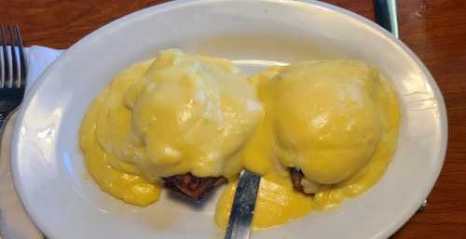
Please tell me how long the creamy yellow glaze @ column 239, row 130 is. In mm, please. About 214 mm.
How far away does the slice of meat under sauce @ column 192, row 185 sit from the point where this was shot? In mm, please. About 491 mm from the camera.
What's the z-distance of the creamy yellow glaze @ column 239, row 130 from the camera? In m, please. Its depth is about 0.491 m.
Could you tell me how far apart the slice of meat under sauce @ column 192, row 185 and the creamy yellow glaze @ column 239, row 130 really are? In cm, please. approx 4.9 cm
